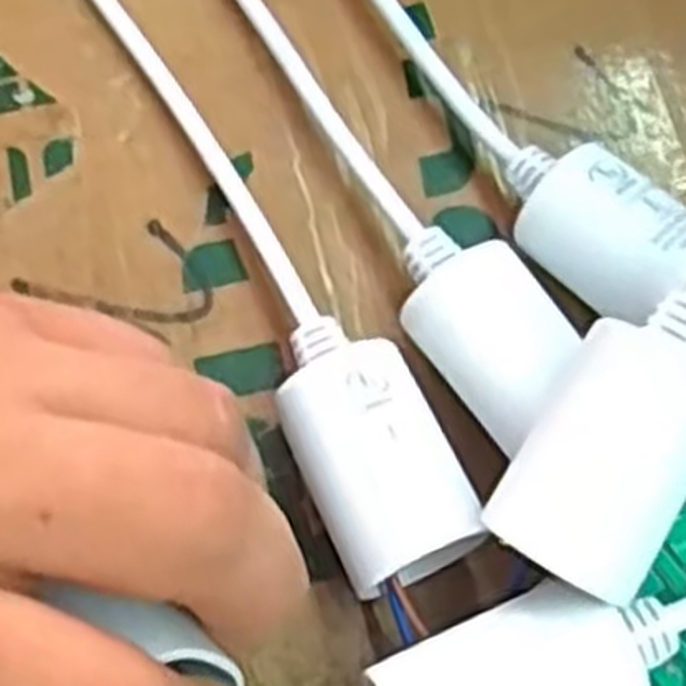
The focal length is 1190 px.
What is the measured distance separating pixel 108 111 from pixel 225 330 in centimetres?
6.2

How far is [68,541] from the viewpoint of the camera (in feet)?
0.581

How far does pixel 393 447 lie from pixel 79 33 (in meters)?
0.133

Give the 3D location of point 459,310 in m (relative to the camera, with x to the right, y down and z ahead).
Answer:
(0.023, -0.007, 0.236)

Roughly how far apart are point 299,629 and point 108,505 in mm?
81

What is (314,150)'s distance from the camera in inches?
10.74

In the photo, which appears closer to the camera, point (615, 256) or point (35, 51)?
point (615, 256)

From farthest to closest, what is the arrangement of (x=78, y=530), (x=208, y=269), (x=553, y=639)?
(x=208, y=269), (x=553, y=639), (x=78, y=530)

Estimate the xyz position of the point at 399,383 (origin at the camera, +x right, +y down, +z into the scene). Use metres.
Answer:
(0.011, 0.008, 0.233)

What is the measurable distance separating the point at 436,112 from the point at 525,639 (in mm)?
124

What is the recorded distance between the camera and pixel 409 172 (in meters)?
0.272

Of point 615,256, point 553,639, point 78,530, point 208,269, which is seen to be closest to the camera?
point 78,530

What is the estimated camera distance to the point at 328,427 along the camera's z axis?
22.9 cm

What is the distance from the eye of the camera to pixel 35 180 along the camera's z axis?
275 mm

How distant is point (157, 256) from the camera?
0.268 m

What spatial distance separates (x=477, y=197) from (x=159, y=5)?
9.2 centimetres

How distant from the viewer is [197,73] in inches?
11.11

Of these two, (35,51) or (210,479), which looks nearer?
(210,479)

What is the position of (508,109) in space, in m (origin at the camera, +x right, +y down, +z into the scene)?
(0.039, -0.055, 0.274)

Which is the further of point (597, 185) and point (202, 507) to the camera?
point (597, 185)

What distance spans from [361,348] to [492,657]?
62mm

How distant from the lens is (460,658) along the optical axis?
209 mm

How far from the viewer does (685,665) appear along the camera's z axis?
22.8 centimetres
